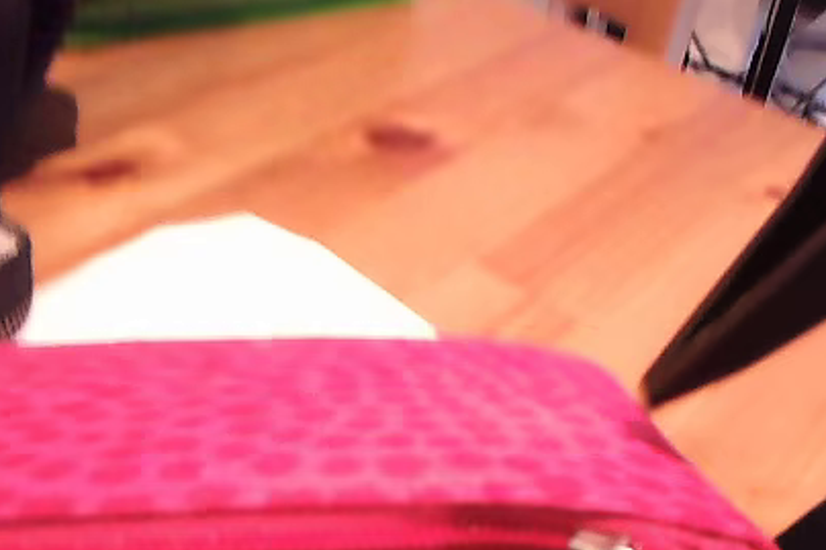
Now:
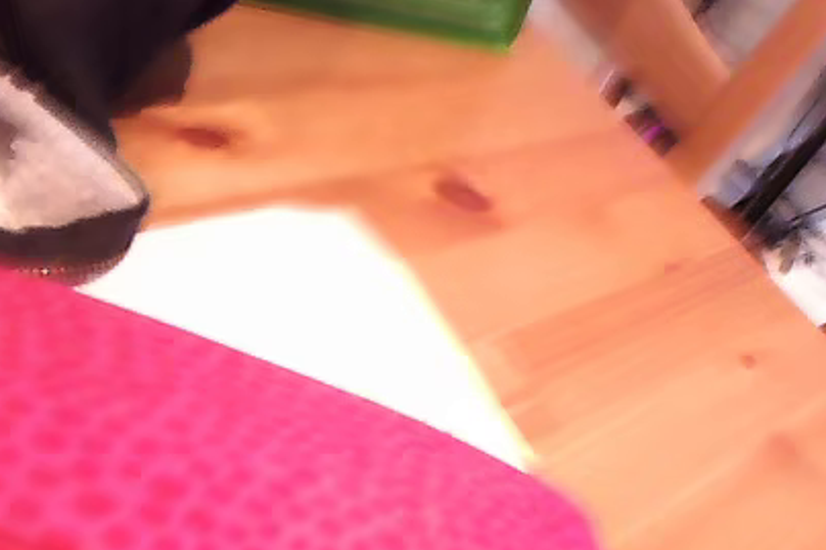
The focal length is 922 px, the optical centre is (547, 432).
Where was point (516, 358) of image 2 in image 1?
[504, 272]
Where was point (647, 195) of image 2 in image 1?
[602, 77]
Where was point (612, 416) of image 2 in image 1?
[632, 294]
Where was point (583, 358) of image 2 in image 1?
[581, 250]
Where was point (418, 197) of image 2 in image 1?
[351, 155]
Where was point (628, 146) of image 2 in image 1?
[565, 39]
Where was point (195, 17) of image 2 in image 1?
[33, 40]
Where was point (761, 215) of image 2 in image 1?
hidden
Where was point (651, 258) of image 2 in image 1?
[626, 133]
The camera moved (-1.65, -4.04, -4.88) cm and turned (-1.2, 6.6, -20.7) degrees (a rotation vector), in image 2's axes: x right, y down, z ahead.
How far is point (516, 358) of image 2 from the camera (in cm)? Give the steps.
Same point in image 1: (504, 272)
Lens distortion: small
With the camera's turn undone = (504, 272) rotated by (1.2, -6.6, 20.7) degrees = (462, 227)
Disparity in y = 227 − 358 = -131 px
Pixels from centre = 227 − 432 = -205 px
Depth = (focal length × move down − pixels from centre × move ahead) / disparity = (922 × (-4.04) − (-205) × (-4.88)) / (-131) = (-3724.88 − 1000.4) / (-131) = -4725.28 / (-131) = 36.1 cm
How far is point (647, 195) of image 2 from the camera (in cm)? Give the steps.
Same point in image 1: (602, 77)
Lens distortion: small
With the camera's turn undone = (602, 77) rotated by (1.2, -6.6, 20.7) degrees = (623, 82)
Disparity in y = 82 − 195 = -113 px
Pixels from centre = 82 − 432 = -350 px
Depth = (focal length × move down − pixels from centre × move ahead) / disparity = (922 × (-4.04) − (-350) × (-4.88)) / (-113) = (-3724.88 − 1708) / (-113) = -5432.88 / (-113) = 48.1 cm
